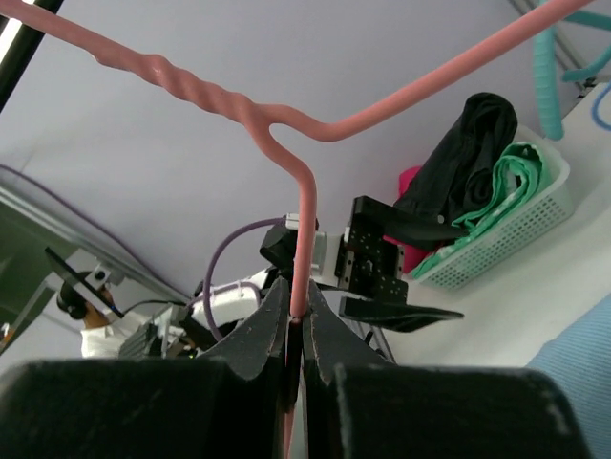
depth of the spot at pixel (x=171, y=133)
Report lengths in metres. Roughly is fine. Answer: 0.82 metres
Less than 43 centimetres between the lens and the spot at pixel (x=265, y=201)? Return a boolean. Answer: false
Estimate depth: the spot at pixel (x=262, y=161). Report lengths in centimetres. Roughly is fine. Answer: 86 centimetres
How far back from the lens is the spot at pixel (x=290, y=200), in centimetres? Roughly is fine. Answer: 91 centimetres
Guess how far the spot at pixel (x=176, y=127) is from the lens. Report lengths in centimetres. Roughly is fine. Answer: 82 centimetres
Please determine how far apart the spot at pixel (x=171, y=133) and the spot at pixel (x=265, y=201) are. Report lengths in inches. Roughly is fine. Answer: 10 inches
